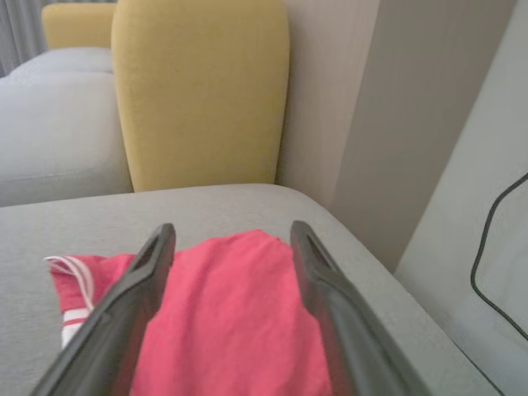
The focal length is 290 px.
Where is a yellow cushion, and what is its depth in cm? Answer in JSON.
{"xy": [201, 24], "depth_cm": 43.7}
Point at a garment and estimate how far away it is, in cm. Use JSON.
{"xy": [232, 341], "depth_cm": 19.8}
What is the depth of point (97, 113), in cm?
82.5
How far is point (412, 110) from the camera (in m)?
0.45
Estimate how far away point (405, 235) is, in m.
0.64
